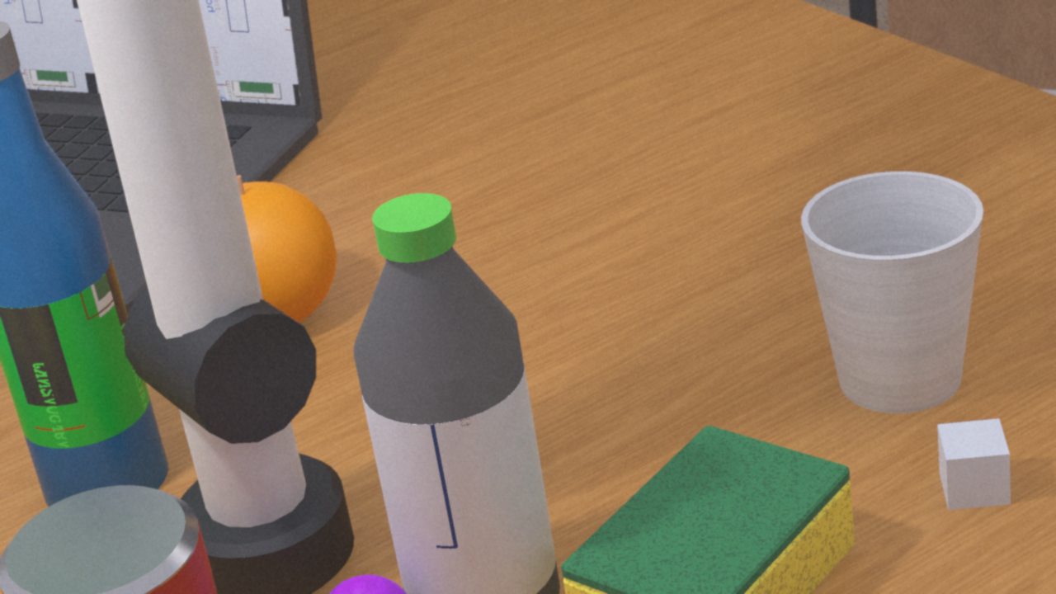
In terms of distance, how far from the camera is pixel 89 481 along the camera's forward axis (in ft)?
3.091

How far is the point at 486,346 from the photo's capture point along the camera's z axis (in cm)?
77.8

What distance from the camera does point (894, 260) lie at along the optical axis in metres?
0.882

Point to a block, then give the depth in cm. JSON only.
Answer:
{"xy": [974, 464], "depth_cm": 85.9}

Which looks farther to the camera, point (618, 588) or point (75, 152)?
point (75, 152)

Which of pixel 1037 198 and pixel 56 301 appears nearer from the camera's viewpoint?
pixel 56 301

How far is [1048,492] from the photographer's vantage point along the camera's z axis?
0.872 metres

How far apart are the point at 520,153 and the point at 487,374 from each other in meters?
0.452

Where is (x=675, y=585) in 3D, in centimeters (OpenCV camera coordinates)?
(5.7, 11.1, 78.9)

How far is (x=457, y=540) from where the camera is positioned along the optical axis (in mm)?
810

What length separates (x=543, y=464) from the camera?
0.940 m

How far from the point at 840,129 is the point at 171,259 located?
50.4 centimetres

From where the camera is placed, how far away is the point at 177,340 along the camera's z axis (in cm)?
82.5

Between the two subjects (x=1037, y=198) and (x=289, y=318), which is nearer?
(x=289, y=318)

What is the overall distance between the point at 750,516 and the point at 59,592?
0.272m

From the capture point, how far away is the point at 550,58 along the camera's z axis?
1.326m

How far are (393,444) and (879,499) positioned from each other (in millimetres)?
224

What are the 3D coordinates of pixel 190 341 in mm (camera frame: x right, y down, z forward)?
(-134, 18, 818)
